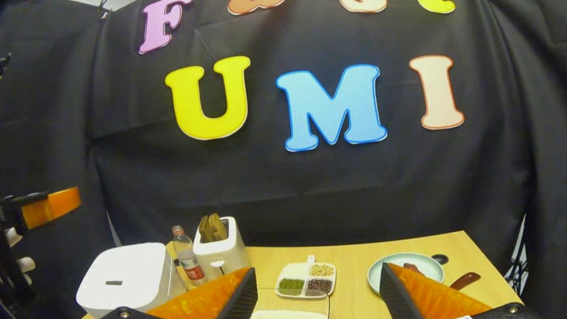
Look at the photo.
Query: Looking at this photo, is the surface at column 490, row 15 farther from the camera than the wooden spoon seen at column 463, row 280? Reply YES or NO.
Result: YES.
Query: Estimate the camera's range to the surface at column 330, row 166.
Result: 31.7 inches.
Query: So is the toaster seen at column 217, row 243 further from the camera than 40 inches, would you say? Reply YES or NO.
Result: NO.
